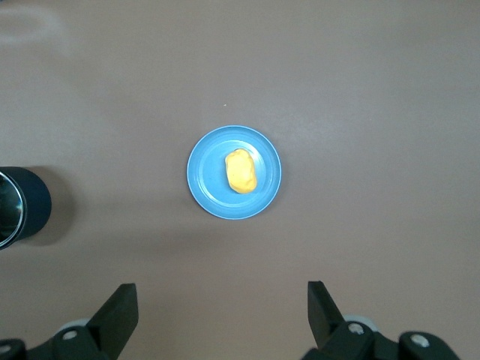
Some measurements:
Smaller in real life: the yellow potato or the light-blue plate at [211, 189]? yellow potato
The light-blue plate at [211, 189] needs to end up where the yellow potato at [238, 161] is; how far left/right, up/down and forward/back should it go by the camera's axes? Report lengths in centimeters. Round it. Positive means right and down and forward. [+6, -6, -4]
